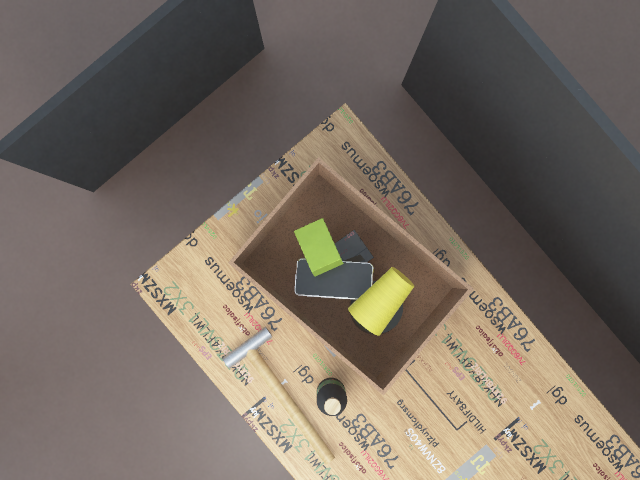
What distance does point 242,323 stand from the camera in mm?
2064

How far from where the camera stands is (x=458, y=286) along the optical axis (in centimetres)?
194.1

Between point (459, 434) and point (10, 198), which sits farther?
point (10, 198)

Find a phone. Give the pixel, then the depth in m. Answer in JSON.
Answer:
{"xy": [334, 280], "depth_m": 1.919}

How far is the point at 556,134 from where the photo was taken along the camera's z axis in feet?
6.043

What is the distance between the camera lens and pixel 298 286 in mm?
1926

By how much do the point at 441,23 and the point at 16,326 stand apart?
1.443 metres

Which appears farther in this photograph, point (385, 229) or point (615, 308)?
point (615, 308)

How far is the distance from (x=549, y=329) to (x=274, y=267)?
3.155ft

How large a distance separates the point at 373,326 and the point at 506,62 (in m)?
0.539

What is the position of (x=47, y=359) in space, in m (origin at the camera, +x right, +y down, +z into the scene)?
(-0.735, 0.322, 2.676)

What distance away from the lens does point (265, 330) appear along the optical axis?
6.689 ft

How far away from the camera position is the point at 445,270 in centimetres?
185.6

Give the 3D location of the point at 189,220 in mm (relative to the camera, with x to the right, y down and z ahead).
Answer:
(-354, -53, 2690)

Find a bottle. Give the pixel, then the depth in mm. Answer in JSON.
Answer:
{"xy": [331, 397], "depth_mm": 1852}

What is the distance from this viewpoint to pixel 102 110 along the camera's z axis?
2115 mm

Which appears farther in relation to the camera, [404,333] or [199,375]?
[199,375]

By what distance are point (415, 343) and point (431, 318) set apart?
8.9cm

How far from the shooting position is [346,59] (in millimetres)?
2705
